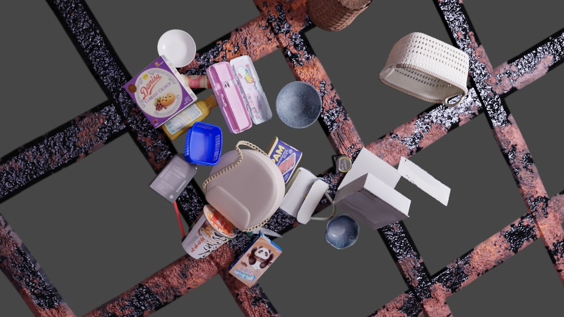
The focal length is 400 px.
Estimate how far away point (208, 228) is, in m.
1.10
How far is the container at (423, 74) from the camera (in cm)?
119.4
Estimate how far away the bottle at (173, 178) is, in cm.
115.7
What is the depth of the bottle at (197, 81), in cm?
115.1
